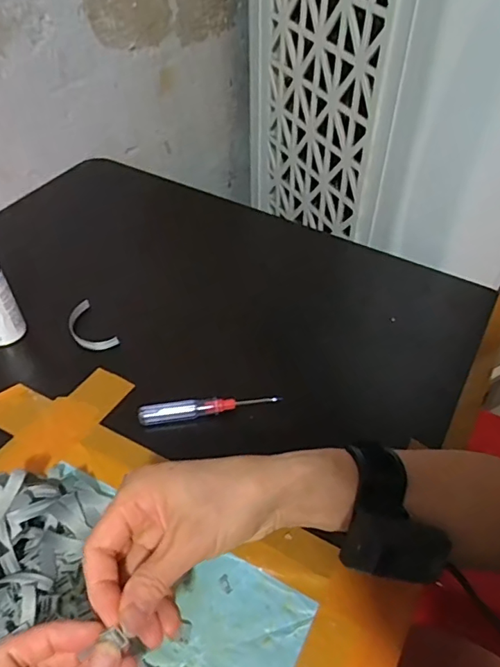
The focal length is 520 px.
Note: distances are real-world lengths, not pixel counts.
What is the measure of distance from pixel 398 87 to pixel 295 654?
589 millimetres

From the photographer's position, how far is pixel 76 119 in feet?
2.399

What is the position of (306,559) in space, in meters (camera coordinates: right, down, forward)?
(0.041, 0.163, 0.361)

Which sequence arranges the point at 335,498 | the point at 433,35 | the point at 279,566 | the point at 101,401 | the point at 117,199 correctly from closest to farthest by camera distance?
1. the point at 335,498
2. the point at 279,566
3. the point at 101,401
4. the point at 433,35
5. the point at 117,199

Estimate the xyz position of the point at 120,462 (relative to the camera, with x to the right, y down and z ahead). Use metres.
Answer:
(-0.104, 0.104, 0.416)

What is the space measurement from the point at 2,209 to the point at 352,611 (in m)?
0.598

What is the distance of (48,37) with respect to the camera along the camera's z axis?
650mm

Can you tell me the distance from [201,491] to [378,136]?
54.7 cm

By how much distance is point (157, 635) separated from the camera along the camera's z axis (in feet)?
0.903

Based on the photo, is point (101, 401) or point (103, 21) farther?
point (103, 21)

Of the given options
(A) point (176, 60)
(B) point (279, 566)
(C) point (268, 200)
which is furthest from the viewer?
(C) point (268, 200)

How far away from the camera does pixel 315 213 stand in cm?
87.4

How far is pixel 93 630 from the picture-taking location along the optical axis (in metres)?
0.261

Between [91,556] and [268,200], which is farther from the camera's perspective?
[268,200]

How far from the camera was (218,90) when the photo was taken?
3.207ft

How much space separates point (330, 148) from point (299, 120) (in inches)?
3.48

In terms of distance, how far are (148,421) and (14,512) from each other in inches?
4.77

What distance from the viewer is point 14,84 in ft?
2.073

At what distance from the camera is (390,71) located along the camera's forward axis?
61.3 centimetres

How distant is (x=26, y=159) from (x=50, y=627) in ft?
1.913

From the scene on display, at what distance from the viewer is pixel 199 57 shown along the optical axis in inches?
35.32

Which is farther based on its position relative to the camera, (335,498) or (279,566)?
(279,566)

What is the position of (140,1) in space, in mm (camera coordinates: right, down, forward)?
(-149, -455, 746)
